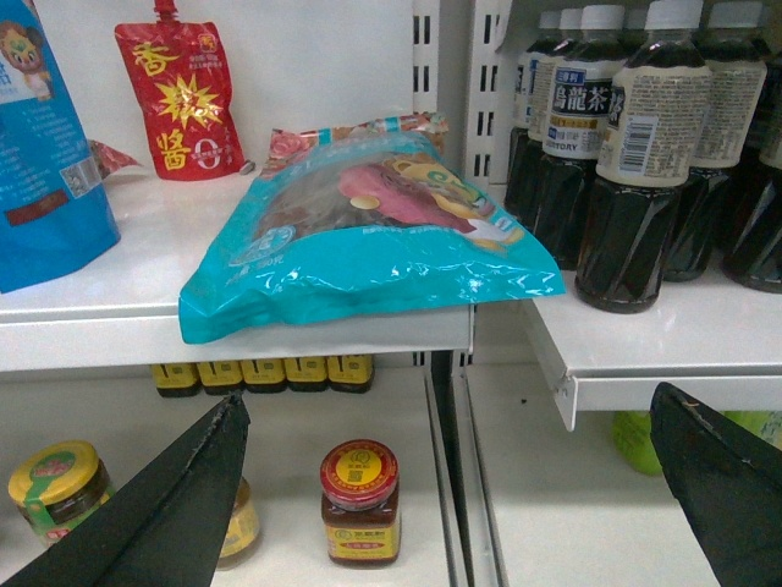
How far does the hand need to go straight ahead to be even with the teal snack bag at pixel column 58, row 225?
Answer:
9.1 inches.
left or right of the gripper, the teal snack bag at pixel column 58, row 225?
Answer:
Left.
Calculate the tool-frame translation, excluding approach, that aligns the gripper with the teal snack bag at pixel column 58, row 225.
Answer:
Left by 9.2 inches, then down by 2.0 inches.
